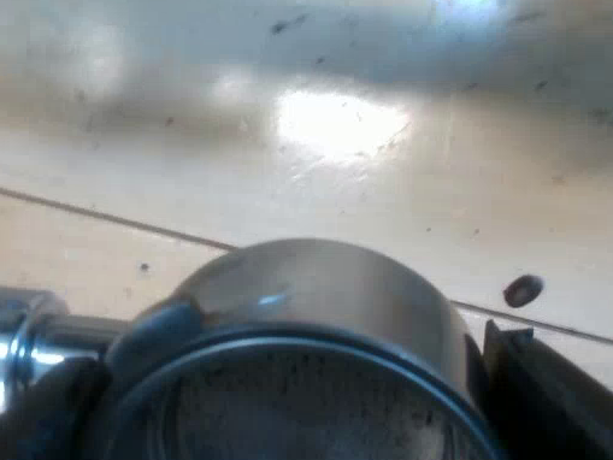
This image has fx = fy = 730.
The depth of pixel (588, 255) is 228 millimetres.
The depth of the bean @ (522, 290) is 238 millimetres.
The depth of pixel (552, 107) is 216 millimetres.
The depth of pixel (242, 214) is 261 millimetres.
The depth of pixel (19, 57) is 266 millimetres.
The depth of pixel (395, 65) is 226 millimetres.
